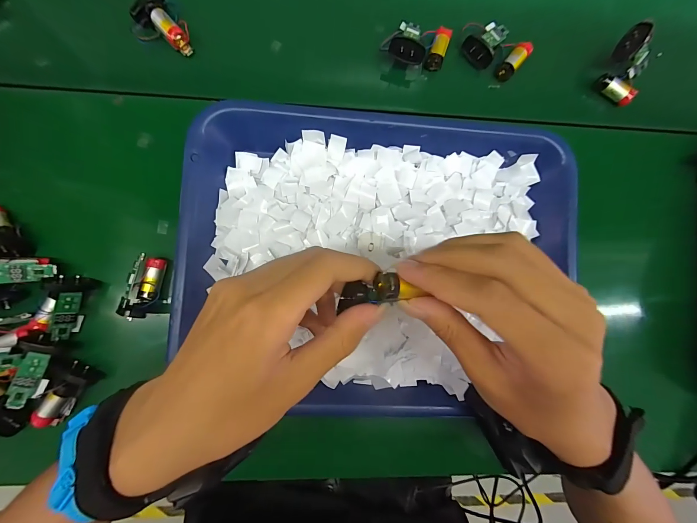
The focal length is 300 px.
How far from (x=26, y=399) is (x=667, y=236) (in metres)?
0.65

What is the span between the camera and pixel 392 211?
0.27 meters

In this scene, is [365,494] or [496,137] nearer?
[496,137]

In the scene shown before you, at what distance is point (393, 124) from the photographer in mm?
253

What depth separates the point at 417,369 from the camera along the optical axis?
254 mm

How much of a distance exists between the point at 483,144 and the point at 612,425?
22.8 cm

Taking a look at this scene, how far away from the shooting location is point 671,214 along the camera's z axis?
349 mm

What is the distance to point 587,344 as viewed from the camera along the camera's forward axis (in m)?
0.12

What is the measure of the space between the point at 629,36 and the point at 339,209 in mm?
325

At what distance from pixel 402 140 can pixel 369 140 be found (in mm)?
30

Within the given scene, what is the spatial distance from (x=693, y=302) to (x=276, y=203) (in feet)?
1.44

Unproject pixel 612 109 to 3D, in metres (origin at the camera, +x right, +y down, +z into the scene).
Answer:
(0.282, -0.163, 0.317)

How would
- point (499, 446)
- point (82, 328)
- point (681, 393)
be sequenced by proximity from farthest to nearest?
point (681, 393) → point (82, 328) → point (499, 446)

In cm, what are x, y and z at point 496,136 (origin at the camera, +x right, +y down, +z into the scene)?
(13.3, -11.2, 26.6)

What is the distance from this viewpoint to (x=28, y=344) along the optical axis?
0.23m

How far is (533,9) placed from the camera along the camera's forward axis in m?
0.34

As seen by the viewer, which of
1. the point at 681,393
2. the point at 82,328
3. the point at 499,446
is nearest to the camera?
the point at 499,446

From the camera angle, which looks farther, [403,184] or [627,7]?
[627,7]

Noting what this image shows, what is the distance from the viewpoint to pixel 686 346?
1.026 ft

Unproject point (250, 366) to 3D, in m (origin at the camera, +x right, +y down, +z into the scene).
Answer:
(-0.043, 0.046, 0.130)

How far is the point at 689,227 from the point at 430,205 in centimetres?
30.3

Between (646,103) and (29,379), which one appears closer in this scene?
(29,379)

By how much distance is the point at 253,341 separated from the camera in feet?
0.42
